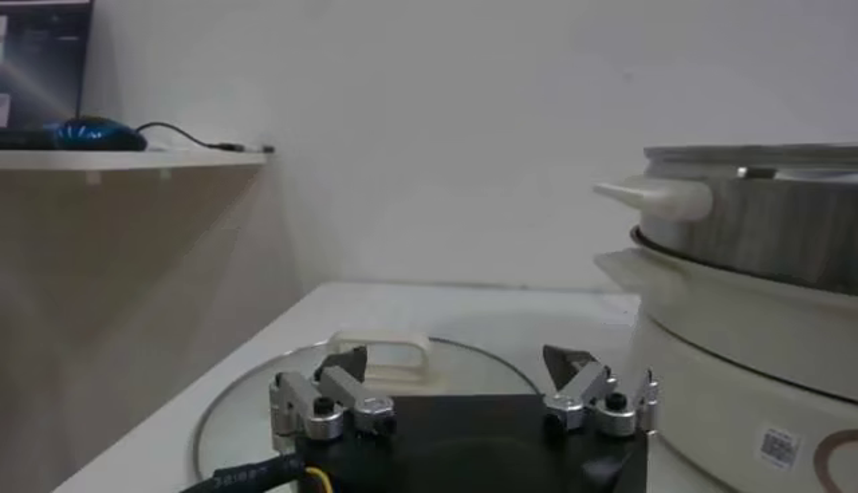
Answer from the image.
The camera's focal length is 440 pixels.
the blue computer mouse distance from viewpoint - 45.6 cm
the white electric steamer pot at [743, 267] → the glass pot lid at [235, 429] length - 37.2 cm
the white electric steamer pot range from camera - 24.7 cm
